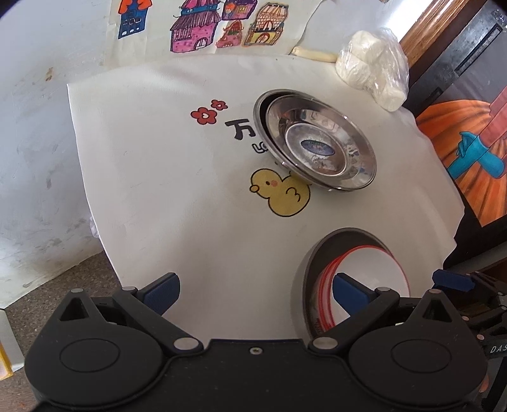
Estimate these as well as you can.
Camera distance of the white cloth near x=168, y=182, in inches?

I'd estimate 8.2 in.

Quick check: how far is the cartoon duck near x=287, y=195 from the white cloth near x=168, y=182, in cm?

Around 12.4 cm.

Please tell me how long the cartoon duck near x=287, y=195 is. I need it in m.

I'd guess 0.066 m.

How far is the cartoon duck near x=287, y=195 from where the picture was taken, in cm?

I'd estimate 25.2 cm.

